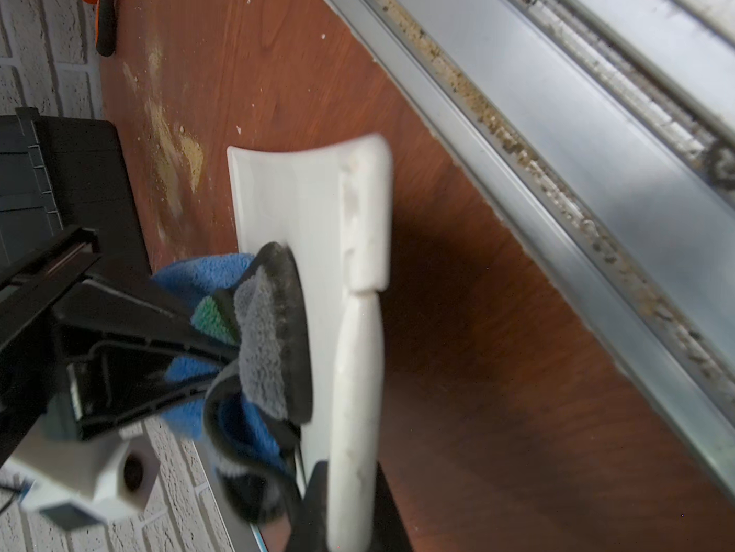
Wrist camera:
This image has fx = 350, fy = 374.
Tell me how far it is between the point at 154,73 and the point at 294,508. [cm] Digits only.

40

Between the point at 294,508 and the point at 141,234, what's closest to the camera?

point at 294,508

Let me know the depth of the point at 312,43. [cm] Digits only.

17

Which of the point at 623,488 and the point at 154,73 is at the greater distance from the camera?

point at 154,73

